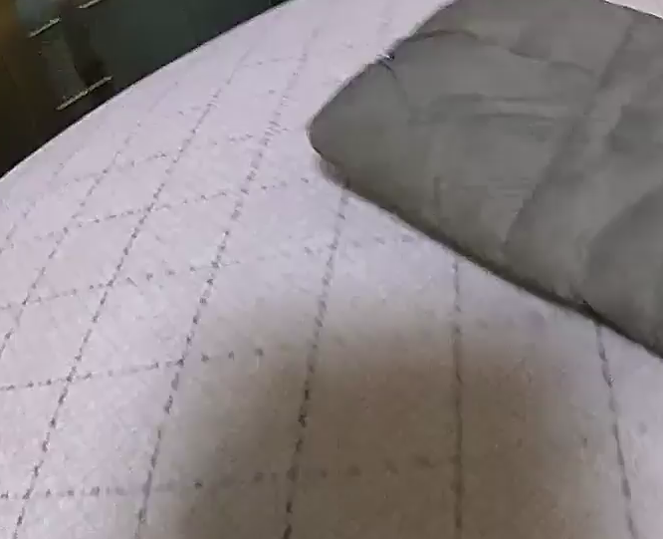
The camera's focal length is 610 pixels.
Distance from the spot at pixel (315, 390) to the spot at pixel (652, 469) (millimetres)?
It comes to 77 millimetres.
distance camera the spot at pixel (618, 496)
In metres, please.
Roughly 0.105 metres.
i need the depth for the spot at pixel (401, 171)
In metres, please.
I'd say 0.164 metres.
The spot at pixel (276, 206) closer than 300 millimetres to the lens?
yep
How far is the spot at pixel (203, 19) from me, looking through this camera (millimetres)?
Depth: 683 millimetres.
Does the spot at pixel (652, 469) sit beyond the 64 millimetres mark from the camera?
yep
